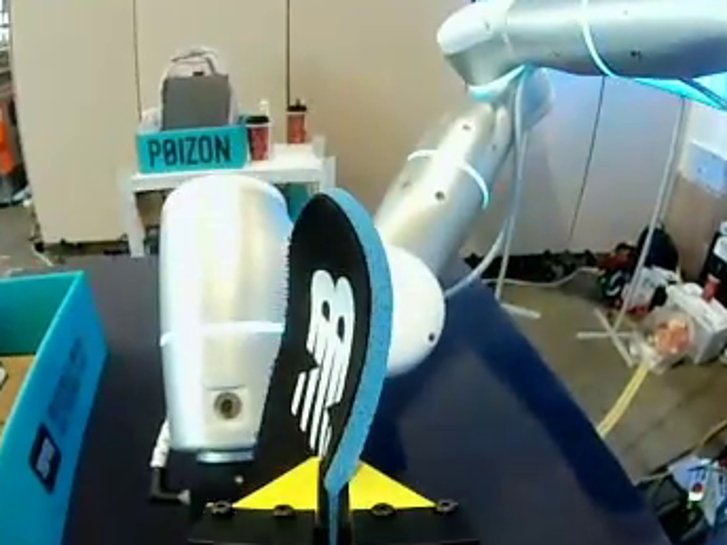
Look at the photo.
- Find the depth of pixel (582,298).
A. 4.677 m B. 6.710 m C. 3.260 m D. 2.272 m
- D. 2.272 m
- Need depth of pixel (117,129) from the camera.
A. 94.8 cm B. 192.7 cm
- B. 192.7 cm
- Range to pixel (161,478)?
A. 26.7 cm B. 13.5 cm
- A. 26.7 cm
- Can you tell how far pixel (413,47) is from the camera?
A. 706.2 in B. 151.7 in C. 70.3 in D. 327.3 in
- C. 70.3 in
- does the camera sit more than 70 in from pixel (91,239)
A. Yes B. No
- A. Yes
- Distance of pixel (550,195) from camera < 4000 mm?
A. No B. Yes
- B. Yes
